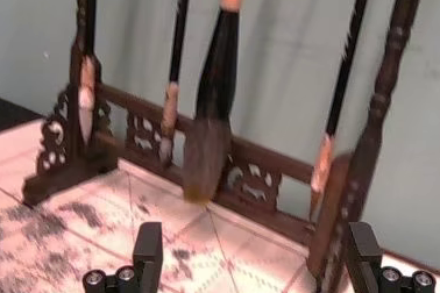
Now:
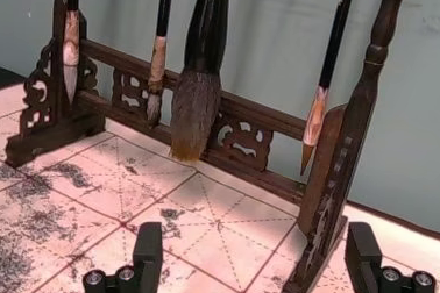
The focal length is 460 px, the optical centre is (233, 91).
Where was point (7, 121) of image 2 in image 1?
[24, 160]
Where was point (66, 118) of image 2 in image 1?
[81, 158]
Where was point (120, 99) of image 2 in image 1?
[133, 141]
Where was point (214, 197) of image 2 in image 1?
[225, 236]
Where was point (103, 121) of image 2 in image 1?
[116, 159]
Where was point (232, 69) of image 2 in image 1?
[241, 111]
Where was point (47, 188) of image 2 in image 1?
[61, 229]
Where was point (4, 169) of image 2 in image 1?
[20, 208]
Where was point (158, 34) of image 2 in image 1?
[171, 80]
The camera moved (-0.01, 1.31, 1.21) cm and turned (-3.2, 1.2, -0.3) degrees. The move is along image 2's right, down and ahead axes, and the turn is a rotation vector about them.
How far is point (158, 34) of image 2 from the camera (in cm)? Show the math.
Same point in image 1: (171, 80)
Lens distortion: small
Without the rotation = (171, 80) rotated by (3.2, -1.2, 0.3) degrees = (161, 54)
Shift in y = 54 - 34 = 20 px
Pixels from centre = 54 - 91 = -37 px
Depth = (focal length × move down - pixels from centre × move ahead) / shift = (460 × 1.31 - (-37) × 1.21) / 20 = (602.6 - (-44.77)) / 20 = 647.37 / 20 = 32.4 cm
